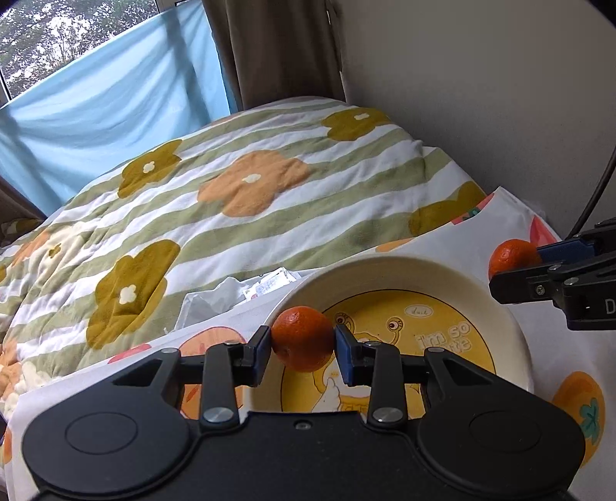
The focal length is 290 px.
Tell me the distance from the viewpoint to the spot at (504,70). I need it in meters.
0.457 meters from the camera.
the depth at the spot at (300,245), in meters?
It's 0.551 meters away.
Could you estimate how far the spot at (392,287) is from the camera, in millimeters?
Approximately 233 millimeters.
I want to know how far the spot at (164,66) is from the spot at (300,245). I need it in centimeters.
Best guess: 116.9 centimeters.
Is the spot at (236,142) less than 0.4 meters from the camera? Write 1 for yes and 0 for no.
0
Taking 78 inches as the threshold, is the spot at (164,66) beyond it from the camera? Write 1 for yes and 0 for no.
0
